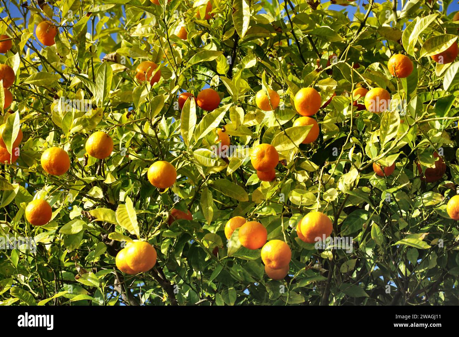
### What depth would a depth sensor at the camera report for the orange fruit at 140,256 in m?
1.39 metres

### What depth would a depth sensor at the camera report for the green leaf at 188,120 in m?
1.48 metres

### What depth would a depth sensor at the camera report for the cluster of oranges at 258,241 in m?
1.44 metres

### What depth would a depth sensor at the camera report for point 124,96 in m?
1.65 metres

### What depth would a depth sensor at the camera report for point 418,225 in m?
1.65 metres

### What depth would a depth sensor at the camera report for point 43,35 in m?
1.76 metres

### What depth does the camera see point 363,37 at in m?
1.81 metres

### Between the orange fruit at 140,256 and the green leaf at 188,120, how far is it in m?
0.31 metres

